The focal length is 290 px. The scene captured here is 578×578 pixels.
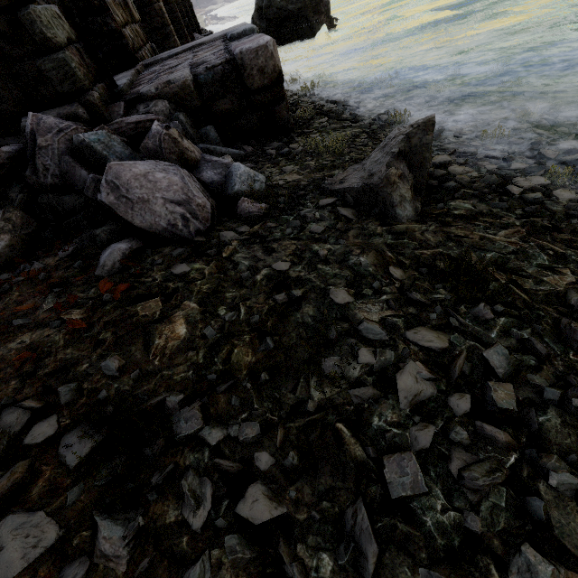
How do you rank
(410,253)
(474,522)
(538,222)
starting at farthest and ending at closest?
(538,222), (410,253), (474,522)

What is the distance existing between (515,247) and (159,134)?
319cm

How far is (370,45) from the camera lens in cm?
1317

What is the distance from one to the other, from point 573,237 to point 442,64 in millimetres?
9025

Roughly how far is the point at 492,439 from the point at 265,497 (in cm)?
86

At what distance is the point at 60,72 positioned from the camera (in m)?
3.24

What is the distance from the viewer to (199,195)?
256cm

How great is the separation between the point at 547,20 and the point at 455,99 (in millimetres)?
8072

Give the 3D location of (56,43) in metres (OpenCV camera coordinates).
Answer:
(-2.47, -2.60, 3.07)

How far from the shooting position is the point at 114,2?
566cm

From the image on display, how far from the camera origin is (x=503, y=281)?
5.69 feet

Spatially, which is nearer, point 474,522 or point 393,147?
point 474,522

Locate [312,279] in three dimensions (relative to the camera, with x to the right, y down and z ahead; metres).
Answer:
(0.15, -0.06, 1.89)

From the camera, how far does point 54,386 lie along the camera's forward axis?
1.41 meters

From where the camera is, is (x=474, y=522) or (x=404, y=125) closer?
(x=474, y=522)

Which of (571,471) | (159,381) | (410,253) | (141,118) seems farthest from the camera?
(141,118)

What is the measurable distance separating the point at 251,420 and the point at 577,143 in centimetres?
441

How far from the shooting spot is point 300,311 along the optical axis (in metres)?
1.68

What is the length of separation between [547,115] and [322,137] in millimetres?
3004

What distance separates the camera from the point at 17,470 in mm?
1083

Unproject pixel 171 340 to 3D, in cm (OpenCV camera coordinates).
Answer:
(-64, 28, 158)

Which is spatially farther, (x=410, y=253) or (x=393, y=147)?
(x=393, y=147)

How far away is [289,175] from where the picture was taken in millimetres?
3326
